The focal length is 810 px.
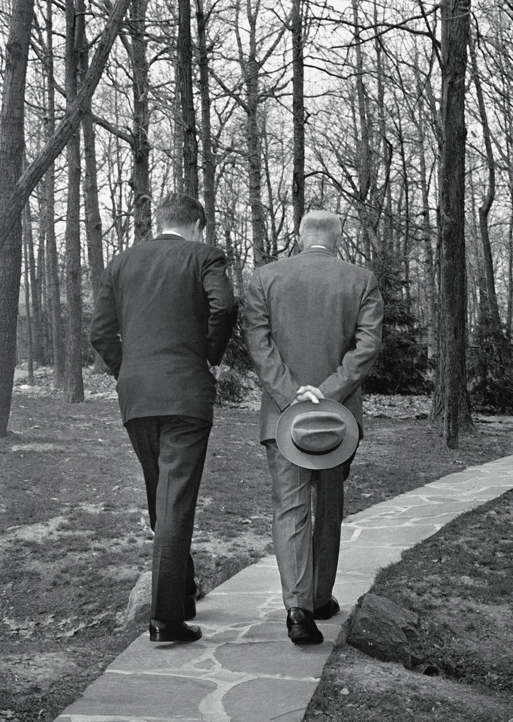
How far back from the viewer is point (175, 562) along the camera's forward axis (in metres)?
3.97

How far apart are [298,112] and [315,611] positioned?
555 inches

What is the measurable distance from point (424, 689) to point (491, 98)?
1975 cm

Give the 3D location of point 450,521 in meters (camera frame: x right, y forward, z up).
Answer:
(1.80, 7.46, -1.50)

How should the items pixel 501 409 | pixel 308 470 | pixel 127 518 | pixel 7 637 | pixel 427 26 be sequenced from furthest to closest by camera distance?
pixel 501 409
pixel 427 26
pixel 127 518
pixel 7 637
pixel 308 470

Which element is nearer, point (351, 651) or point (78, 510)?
point (351, 651)

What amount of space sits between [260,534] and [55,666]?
3.52 metres

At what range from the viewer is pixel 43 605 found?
603 cm

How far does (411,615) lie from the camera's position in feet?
15.5

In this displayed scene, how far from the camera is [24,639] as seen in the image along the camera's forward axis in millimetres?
5488

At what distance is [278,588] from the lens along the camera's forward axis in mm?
5310

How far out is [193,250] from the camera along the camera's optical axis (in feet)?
13.5

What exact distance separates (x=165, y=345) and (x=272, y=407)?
2.18ft

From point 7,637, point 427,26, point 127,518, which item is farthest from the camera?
point 427,26

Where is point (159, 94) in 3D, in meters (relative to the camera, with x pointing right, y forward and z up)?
(-2.12, 17.64, 5.82)

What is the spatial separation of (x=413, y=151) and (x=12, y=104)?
2059 centimetres

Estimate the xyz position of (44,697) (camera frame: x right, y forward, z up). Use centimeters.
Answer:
(-100, 380, -159)

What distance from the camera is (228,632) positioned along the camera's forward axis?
435 centimetres

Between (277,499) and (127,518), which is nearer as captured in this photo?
(277,499)

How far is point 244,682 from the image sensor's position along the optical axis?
365 cm

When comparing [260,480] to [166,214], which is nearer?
[166,214]

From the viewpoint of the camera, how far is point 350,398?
4.27 m

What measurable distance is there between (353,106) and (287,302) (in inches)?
993
